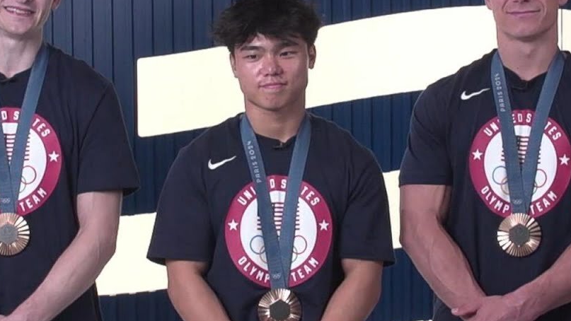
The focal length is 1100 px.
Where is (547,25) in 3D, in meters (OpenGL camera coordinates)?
(0.77, 0.40, -3.24)

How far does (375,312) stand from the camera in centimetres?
346

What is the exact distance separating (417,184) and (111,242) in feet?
2.99

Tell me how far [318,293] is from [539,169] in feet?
2.42

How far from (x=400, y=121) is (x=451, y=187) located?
0.32 metres

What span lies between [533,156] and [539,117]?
115mm

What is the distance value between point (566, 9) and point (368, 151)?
0.81 meters

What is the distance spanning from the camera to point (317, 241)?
3.09 metres

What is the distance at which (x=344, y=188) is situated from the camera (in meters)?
3.09

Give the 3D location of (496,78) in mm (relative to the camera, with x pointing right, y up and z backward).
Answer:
(627, 245, -3263)

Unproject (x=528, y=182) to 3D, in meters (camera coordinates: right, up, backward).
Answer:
(0.70, -0.06, -3.18)

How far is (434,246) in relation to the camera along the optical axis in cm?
316

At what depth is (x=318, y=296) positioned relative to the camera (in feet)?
10.1

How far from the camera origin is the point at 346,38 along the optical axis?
3432 millimetres

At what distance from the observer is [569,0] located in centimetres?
343

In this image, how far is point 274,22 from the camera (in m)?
3.09

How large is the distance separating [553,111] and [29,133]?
1.52m

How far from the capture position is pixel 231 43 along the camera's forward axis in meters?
3.12
